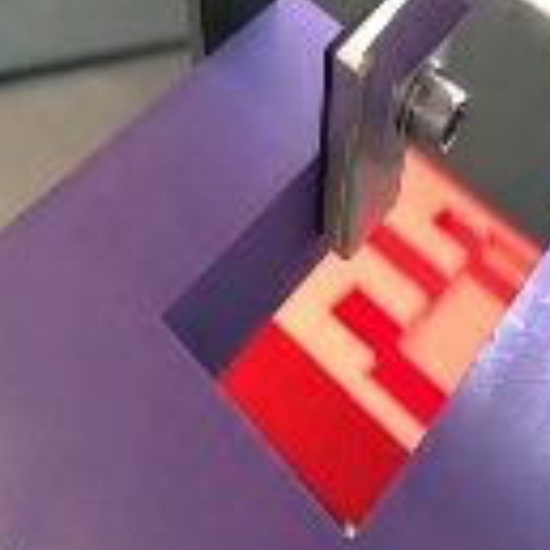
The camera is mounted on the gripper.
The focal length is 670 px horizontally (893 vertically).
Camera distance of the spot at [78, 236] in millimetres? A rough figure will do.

111 millimetres.

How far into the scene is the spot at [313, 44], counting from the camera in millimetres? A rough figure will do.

136 millimetres.

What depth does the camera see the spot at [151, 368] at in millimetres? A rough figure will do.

100 millimetres.

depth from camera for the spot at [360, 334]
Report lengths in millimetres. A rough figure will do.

364 millimetres.

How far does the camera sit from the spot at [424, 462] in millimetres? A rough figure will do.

95 millimetres.

